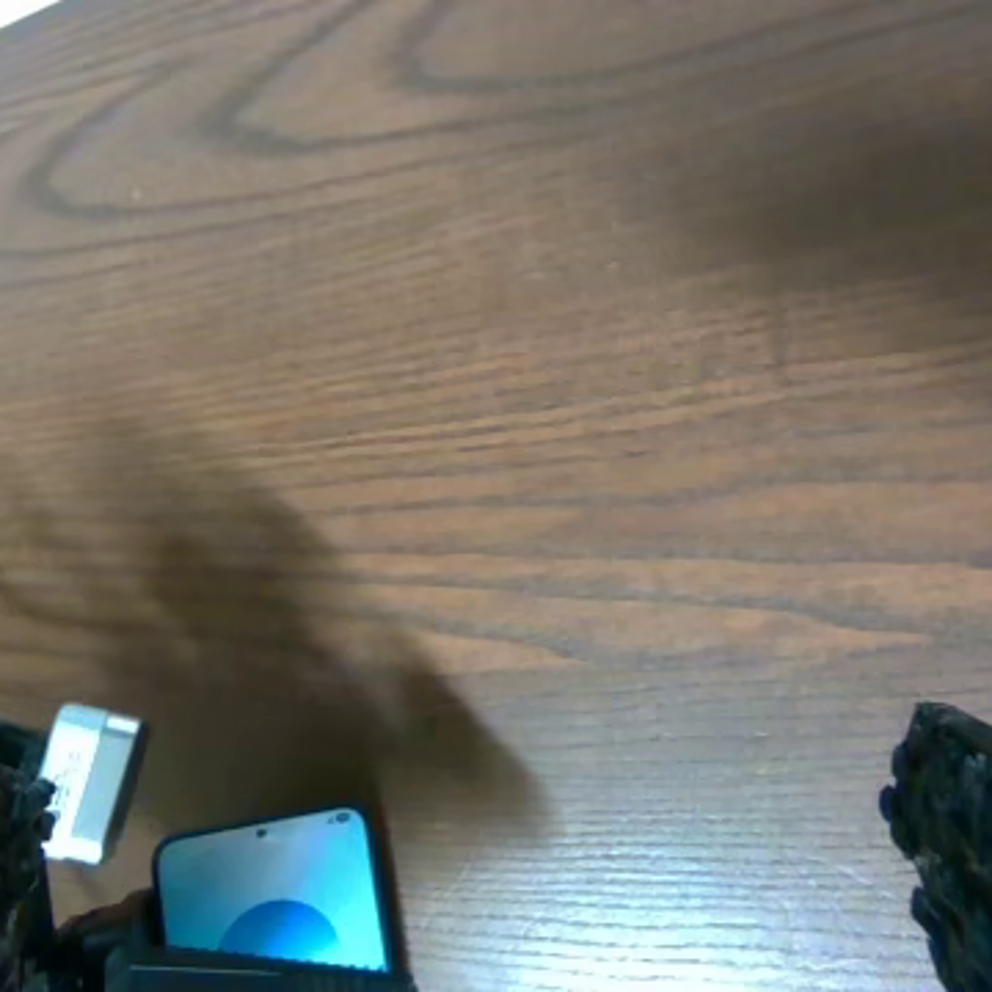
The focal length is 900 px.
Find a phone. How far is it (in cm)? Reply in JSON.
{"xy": [265, 885], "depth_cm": 31.1}
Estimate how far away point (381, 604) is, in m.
0.34
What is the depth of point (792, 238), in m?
0.29
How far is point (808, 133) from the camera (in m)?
0.30
